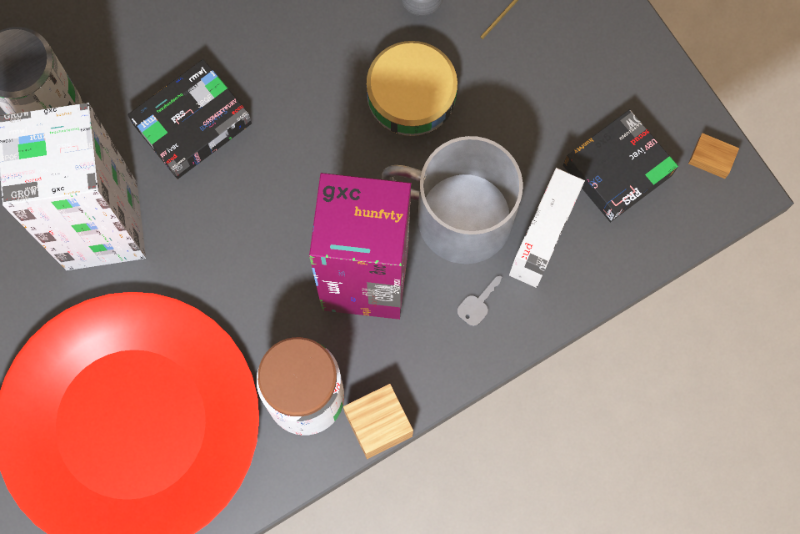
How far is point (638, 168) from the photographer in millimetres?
1208

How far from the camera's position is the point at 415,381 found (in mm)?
1189

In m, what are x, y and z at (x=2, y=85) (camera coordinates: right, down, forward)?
(-0.341, -0.155, 1.127)

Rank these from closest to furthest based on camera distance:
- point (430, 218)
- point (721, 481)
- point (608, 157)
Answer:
1. point (430, 218)
2. point (608, 157)
3. point (721, 481)

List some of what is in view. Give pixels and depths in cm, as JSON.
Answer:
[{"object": "plate", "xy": [127, 419], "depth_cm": 117.5}, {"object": "box", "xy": [190, 118], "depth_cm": 121.9}]

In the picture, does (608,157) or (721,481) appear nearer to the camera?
(608,157)

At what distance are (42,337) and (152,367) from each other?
0.331ft

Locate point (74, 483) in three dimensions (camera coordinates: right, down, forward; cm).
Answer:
(-28.7, 19.1, 115.9)

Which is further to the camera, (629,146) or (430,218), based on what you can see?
(629,146)

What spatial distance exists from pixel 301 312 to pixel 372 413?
12.8 centimetres

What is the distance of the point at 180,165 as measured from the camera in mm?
1211

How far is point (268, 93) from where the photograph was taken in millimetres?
1257

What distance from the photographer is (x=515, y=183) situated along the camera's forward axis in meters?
1.156

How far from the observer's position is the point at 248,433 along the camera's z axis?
3.793 feet

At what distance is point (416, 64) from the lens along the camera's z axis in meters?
1.227

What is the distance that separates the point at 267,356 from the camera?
107.5 cm

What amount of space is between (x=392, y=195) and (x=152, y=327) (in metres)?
0.294

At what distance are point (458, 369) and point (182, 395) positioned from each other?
250 mm
